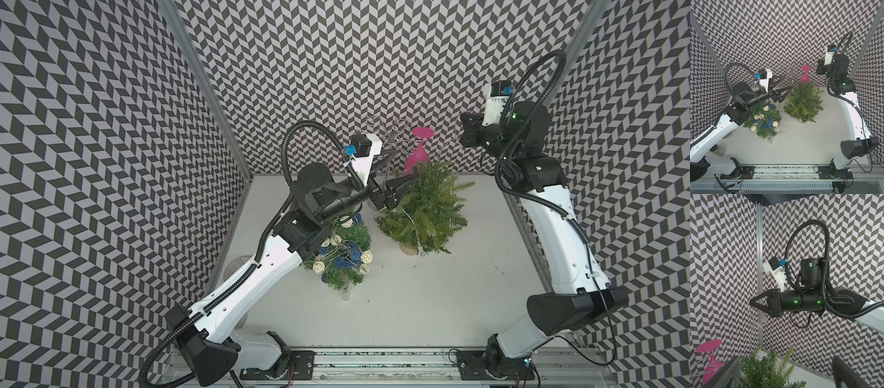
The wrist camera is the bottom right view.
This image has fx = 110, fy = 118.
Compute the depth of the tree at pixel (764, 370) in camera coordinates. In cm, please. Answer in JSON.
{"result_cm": 25.6}
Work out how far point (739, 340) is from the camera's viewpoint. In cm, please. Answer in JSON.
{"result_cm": 69.2}
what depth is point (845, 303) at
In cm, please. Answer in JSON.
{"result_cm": 26.0}
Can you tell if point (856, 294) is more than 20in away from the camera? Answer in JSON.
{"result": false}
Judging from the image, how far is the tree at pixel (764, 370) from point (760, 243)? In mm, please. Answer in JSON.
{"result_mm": 668}
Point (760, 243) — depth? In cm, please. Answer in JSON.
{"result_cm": 70.7}
